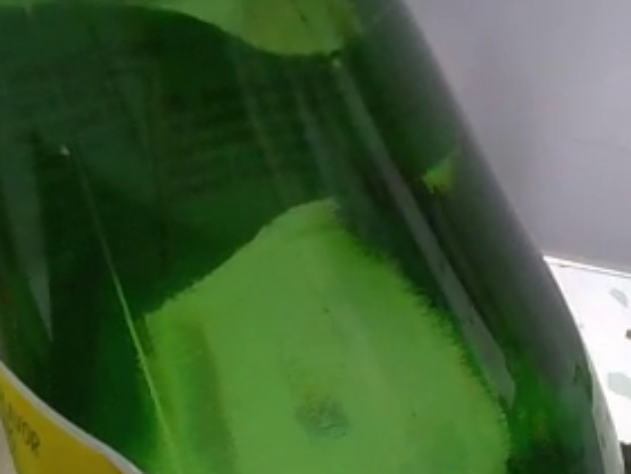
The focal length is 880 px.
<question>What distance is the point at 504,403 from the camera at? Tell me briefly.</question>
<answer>Depth: 0.082 m.</answer>
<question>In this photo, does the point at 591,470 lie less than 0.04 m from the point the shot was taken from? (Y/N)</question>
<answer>N</answer>
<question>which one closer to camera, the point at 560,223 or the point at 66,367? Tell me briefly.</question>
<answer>It's the point at 66,367.</answer>
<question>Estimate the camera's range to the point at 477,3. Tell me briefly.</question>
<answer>Depth: 0.453 m.</answer>
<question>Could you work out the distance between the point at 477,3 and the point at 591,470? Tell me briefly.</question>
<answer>Around 0.394 m.</answer>
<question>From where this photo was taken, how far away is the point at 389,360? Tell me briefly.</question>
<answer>About 0.076 m.</answer>
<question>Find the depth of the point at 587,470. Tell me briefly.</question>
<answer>Close to 0.090 m.</answer>
